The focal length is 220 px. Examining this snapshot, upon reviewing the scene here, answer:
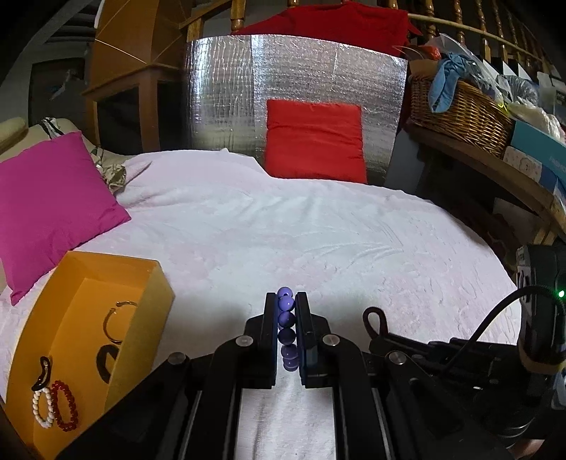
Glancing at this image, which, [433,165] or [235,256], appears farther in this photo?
[433,165]

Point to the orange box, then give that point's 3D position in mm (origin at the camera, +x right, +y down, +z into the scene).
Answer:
(155, 283), at (-137, 43, 204)

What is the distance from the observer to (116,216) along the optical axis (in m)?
0.403

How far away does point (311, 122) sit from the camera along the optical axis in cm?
76.3

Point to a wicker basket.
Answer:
(459, 109)

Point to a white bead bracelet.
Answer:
(40, 407)

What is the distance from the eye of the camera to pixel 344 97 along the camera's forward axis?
0.767m

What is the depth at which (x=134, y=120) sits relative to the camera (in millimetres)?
638

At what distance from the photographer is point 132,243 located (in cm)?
34.5

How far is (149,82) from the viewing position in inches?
21.45

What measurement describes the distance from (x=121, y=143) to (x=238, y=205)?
741 mm

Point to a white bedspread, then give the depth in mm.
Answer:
(318,229), 409 mm

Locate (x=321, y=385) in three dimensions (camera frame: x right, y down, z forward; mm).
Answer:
(13, 49, 63)

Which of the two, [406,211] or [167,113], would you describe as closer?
[406,211]

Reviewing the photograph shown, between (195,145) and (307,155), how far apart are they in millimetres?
572

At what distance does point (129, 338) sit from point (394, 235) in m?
0.469

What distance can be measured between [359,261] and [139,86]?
964mm

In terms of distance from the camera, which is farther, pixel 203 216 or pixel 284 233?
pixel 203 216

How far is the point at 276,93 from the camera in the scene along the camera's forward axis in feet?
2.549

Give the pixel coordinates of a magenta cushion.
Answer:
(49, 206)

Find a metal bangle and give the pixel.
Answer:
(118, 320)

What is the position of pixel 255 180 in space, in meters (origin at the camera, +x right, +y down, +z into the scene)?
(-0.074, -0.171, 0.575)

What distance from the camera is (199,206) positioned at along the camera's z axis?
19.05 inches
